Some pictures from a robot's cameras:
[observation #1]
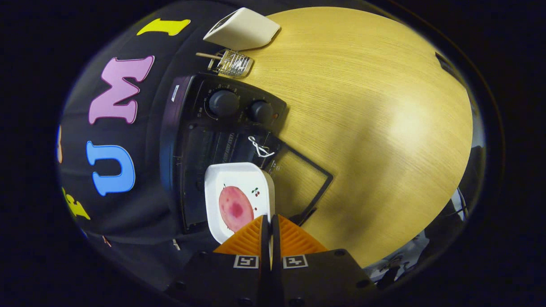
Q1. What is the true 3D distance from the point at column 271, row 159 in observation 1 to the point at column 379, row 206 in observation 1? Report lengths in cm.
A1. 20.0 cm

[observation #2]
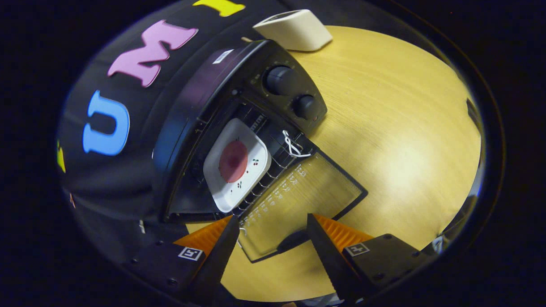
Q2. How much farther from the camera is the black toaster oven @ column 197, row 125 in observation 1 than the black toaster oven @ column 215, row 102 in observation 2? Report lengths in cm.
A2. 4.5 cm

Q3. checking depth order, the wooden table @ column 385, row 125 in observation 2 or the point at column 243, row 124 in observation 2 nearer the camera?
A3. The wooden table @ column 385, row 125 in observation 2

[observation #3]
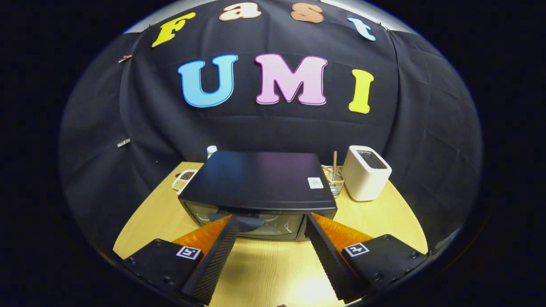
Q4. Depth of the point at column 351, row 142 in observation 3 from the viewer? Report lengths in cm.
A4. 78.1 cm

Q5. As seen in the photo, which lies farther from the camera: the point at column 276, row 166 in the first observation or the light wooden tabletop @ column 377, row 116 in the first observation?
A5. The point at column 276, row 166 in the first observation

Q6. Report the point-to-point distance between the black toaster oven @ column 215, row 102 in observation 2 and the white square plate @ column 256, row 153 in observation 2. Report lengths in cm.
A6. 12.1 cm

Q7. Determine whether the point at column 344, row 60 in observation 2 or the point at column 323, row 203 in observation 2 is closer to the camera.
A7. The point at column 323, row 203 in observation 2

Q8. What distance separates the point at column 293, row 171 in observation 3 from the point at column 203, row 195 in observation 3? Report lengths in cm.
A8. 20.3 cm

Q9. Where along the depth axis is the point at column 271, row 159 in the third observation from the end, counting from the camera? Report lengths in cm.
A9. 26.6 cm

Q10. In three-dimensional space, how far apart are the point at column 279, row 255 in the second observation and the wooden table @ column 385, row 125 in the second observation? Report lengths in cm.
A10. 29.4 cm

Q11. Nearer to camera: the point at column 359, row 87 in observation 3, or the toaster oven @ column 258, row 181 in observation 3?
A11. The toaster oven @ column 258, row 181 in observation 3

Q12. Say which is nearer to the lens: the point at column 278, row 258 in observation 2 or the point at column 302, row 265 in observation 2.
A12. The point at column 302, row 265 in observation 2

